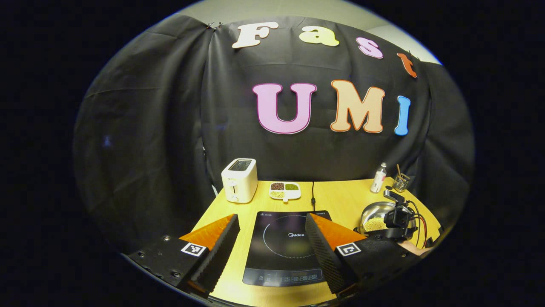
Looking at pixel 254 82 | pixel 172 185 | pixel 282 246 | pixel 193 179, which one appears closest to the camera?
pixel 282 246

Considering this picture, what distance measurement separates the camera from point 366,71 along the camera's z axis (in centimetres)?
49.0

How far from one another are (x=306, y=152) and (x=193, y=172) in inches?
26.30

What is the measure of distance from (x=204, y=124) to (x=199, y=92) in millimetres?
245

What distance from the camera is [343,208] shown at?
49.9 centimetres

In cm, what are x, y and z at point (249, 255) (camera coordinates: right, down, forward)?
(-6.4, 30.3, 26.6)

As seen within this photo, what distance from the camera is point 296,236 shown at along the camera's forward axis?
0.337 metres

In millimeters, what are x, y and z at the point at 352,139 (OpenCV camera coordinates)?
(427, -98, 642)

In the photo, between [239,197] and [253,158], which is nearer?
[239,197]

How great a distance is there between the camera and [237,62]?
0.583 meters

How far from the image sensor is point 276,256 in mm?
263

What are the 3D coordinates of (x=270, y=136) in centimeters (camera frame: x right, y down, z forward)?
(-1.4, -11.3, 69.4)

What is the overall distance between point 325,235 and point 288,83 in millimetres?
698

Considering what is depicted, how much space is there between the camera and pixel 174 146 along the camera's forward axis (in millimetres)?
553

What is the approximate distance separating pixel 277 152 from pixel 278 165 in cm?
8.4

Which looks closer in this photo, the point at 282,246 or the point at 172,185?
the point at 282,246

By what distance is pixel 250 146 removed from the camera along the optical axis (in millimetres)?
727

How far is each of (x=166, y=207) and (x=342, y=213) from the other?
0.794 m

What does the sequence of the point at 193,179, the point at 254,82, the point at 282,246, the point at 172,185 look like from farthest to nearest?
the point at 193,179, the point at 254,82, the point at 172,185, the point at 282,246

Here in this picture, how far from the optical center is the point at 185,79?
1.701ft

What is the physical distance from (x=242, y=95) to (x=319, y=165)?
1.954 ft

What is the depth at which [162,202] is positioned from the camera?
43.3 cm
